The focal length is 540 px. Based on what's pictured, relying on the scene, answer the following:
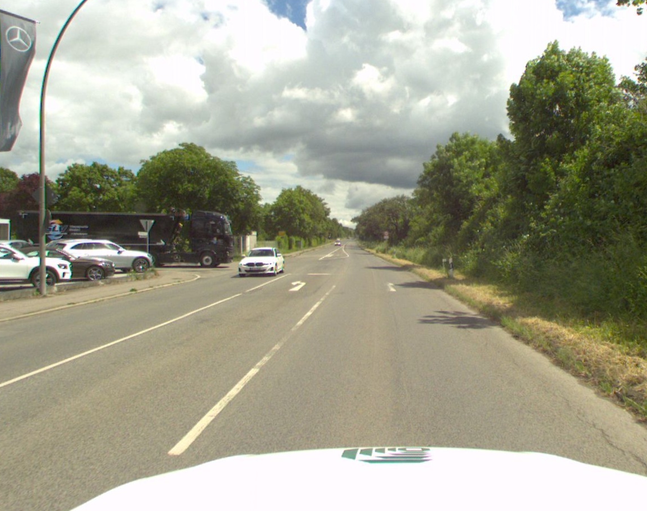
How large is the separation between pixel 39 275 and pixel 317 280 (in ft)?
32.4

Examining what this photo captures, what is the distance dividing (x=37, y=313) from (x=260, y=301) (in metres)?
5.30

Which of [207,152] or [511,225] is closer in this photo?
[511,225]

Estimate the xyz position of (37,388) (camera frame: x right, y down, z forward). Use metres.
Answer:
(-3.03, 1.41, 6.26)

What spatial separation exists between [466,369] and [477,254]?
19.9 meters

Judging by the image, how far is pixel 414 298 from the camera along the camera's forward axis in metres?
14.9

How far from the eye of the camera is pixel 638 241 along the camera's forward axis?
32.7ft

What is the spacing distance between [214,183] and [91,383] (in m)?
42.0

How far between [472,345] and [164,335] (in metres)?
5.22

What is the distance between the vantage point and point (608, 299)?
9.30m

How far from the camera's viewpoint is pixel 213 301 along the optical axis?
1516cm

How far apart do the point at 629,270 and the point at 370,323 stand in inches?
187

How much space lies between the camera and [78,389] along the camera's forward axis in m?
6.13

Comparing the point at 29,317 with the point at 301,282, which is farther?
the point at 301,282

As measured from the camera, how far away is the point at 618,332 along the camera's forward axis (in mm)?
7799

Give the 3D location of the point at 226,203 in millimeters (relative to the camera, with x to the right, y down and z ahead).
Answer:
(-8028, -4472, 47891)

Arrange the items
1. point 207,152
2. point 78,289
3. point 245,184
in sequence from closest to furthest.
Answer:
point 78,289
point 207,152
point 245,184

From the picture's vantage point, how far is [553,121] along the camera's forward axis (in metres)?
19.2

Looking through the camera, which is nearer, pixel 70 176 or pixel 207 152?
pixel 207 152

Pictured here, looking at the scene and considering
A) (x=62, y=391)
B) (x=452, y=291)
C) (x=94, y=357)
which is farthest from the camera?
(x=452, y=291)

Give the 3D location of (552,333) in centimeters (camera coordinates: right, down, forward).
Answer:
(348, 116, 788)

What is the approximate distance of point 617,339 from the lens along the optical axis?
24.3ft

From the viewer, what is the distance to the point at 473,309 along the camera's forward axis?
41.0 ft
